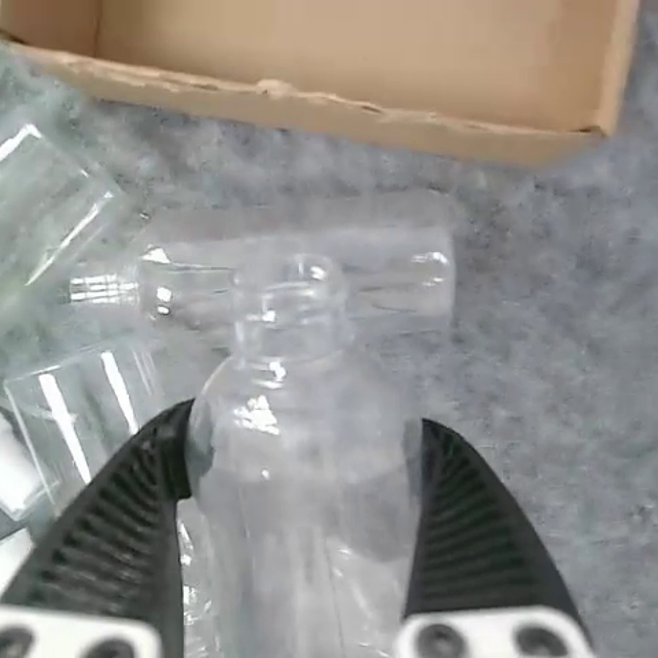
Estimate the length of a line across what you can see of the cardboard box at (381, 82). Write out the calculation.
True span ≈ 15.4 cm
Edges: (69, 82), (624, 82)
Span in pixels = 624 - 69 = 555 px
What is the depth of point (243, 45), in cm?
20.5
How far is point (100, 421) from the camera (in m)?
0.210
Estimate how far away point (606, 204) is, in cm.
20.8
